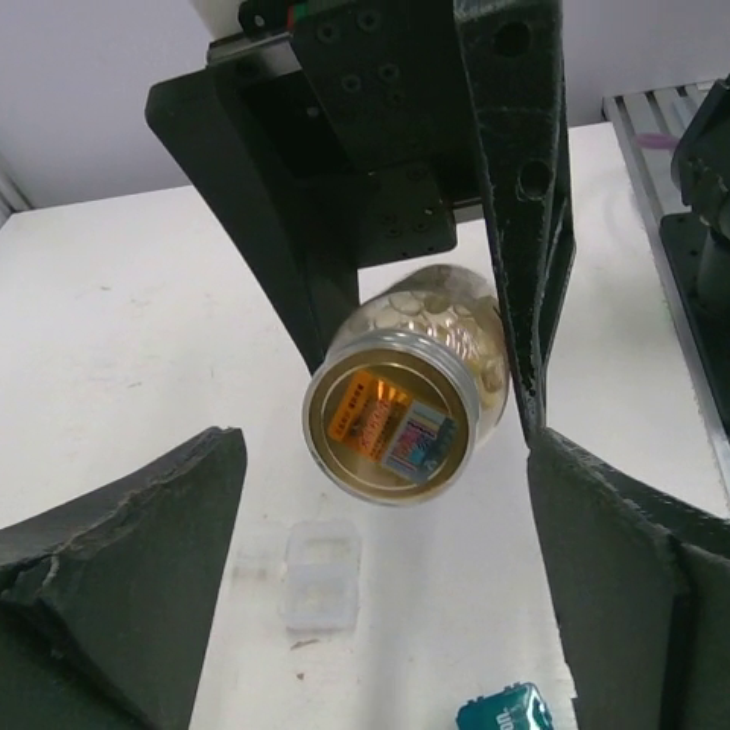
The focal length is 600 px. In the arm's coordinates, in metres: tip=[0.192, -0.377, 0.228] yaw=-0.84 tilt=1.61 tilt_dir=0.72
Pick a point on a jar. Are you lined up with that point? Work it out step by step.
Jar: at (406, 394)
Where the gripper would land, going straight down: (382, 443)
Offset right in the image: about 0.010 m
Offset up in the image: about -0.004 m
Image right, in the arm's axes = (cos(yaw), sin(yaw)) = (cos(-0.84), sin(-0.84)) = (0.667, -0.745)
Image up, in the arm's axes = (-sin(yaw), cos(yaw)) = (0.745, 0.667)
Move = offset right * image right + offset up * image up = 0.010 * (0.667, -0.745) + (-0.004) * (0.745, 0.667) = (0.004, -0.010) m
New position = tip + move = (0.192, -0.377) + (0.004, -0.010) = (0.196, -0.387) m
Distance to move = sqrt(0.004^2 + (-0.010)^2) = 0.011 m
Lined up (within 0.02 m)? 0.011 < 0.02, so yes
